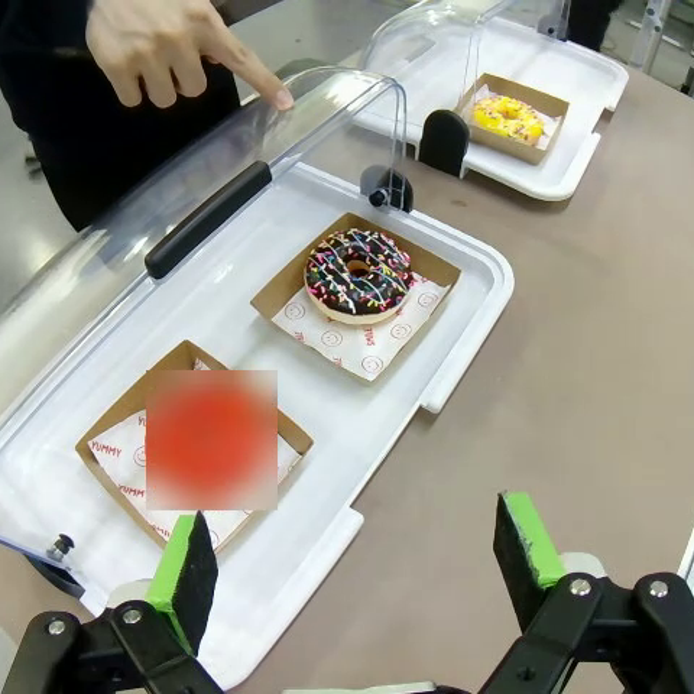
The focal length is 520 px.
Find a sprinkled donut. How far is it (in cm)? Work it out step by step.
Pixel: (359, 273)
Edges: (321, 243), (395, 310)
Span in the image = √((395 − 321)² + (310 − 243)²) = 100 px
Real span ≈ 9.0 cm
Distance from the camera = focal length × real span ÷ span in the image = 520 × 9.0 ÷ 100 = 46.8 cm
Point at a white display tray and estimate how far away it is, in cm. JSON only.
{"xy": [38, 485], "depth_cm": 37.9}
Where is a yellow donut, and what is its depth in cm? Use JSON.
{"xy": [506, 116], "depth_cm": 59.3}
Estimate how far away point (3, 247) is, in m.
1.745
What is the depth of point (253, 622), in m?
0.329
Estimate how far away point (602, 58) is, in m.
0.717
